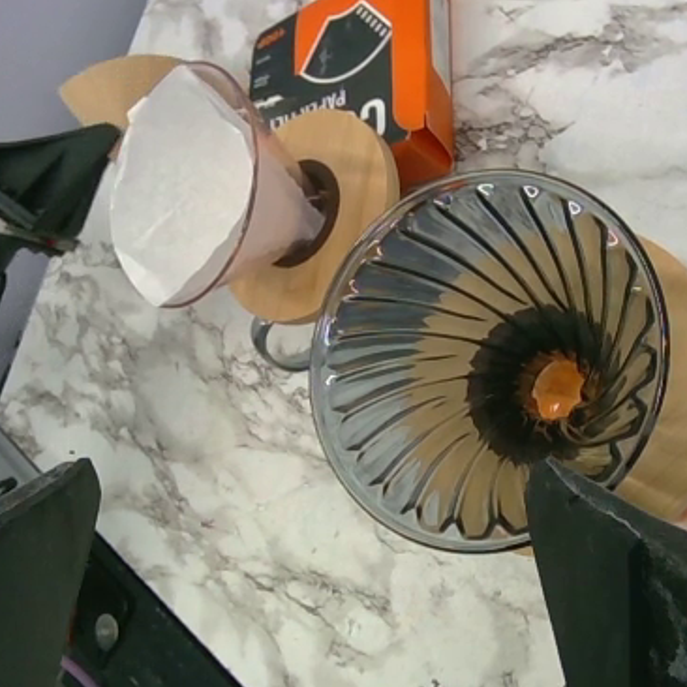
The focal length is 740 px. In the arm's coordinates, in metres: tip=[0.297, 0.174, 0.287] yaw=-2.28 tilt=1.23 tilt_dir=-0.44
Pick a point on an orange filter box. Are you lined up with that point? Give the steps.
Orange filter box: pixel (363, 51)
Spot straight below the gripper: (490, 505)
Gap right in the image: about -0.129 m
Gap up in the image: about 0.303 m
Image right, in the arm's axes = (cos(yaw), sin(yaw)) = (cos(-2.28), sin(-2.28)) = (-0.651, -0.759)
Image up, in the arm's axes = (-sin(yaw), cos(yaw)) = (0.759, -0.651)
Move = gap right * image right + gap up * image up = -0.129 * (-0.651, -0.759) + 0.303 * (0.759, -0.651) = (0.314, -0.099) m
Goal = tip + move = (0.297, 0.174) + (0.314, -0.099) = (0.611, 0.075) m
Length of the move = sqrt(0.314^2 + (-0.099)^2) = 0.329 m
Lined up (within 0.02 m)? 0.329 >= 0.02, so no
